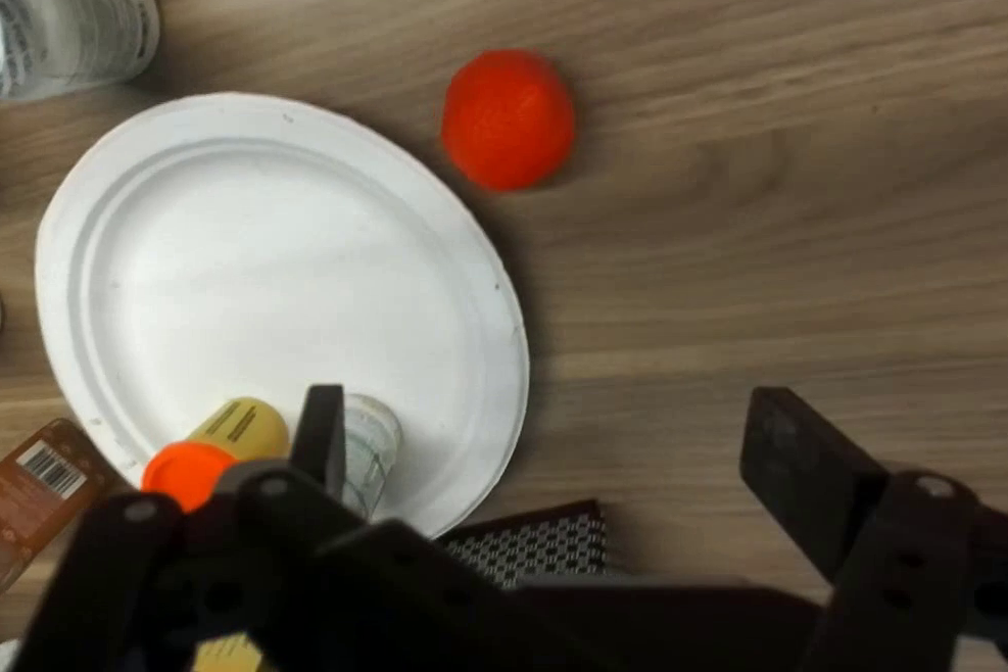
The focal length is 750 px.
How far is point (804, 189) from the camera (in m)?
0.258
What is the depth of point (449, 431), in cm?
32.4
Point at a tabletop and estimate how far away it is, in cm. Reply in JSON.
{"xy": [720, 243], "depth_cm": 27.2}
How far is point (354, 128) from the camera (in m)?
0.265
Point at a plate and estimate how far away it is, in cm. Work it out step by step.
Pixel: (260, 275)
Edge pixels: (34, 260), (528, 347)
Span in pixels = √((528 - 34)² + (347 - 260)²) = 502 px
Actual span ≈ 21.2 cm
Distance = focal length · actual span / span in pixels = 750 · 21.2 / 502 = 31.7 cm
